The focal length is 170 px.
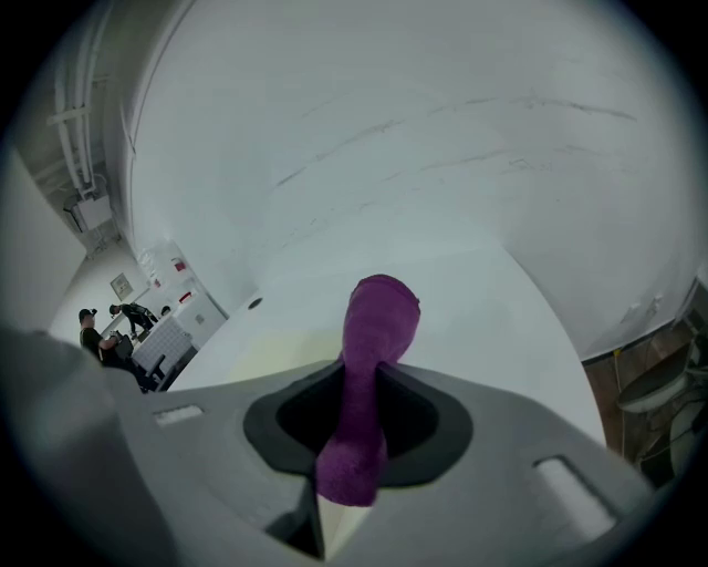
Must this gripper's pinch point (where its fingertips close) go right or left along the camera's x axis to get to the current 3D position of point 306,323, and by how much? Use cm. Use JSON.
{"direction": "left", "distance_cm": 11.0}

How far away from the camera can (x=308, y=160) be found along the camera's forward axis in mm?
347

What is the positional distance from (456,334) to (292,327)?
13.54 inches

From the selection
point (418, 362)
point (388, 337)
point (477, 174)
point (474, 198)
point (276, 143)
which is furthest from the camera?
point (276, 143)

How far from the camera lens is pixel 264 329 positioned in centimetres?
41.7

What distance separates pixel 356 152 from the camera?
0.31m

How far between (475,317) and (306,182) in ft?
1.52

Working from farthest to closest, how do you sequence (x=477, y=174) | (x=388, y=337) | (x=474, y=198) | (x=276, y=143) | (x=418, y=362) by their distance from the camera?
(x=276, y=143), (x=474, y=198), (x=477, y=174), (x=418, y=362), (x=388, y=337)

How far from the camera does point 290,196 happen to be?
0.42 metres

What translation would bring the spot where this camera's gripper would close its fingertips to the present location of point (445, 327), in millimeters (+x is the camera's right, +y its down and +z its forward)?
(143, 20, 129)

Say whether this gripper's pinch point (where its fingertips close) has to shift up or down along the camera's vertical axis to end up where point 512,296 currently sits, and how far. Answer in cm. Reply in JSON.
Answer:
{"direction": "up", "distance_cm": 2.5}

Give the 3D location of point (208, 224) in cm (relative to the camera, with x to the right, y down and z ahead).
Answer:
(-67.4, -25.2, 58.9)

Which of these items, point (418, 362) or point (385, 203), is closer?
point (418, 362)

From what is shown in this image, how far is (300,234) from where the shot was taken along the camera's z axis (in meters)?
0.48

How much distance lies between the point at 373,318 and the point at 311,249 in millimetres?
435

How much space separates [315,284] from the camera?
1.698 ft

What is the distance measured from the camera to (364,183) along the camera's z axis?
0.35 meters

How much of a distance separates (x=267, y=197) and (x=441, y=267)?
51.9 cm

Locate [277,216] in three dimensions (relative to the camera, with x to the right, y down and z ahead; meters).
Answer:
(-0.245, -0.194, 0.466)

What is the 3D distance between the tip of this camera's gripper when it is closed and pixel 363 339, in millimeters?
19

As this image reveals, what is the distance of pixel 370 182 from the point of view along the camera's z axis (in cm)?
34.4

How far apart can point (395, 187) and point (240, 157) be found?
1.554ft

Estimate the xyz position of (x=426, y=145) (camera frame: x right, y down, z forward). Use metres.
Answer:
(0.139, -0.269, 0.267)

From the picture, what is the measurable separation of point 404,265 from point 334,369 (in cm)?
36.4

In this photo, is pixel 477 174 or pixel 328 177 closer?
pixel 477 174

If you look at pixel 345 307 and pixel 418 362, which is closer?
pixel 418 362

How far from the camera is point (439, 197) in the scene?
0.32m
